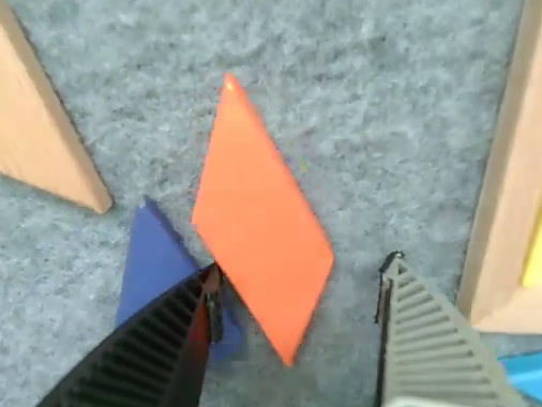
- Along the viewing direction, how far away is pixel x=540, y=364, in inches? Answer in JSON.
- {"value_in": 5.2}
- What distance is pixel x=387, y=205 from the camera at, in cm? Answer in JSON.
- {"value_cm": 11.8}
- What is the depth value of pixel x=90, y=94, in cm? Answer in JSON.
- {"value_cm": 10.6}
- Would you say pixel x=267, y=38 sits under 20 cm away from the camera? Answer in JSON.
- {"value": true}
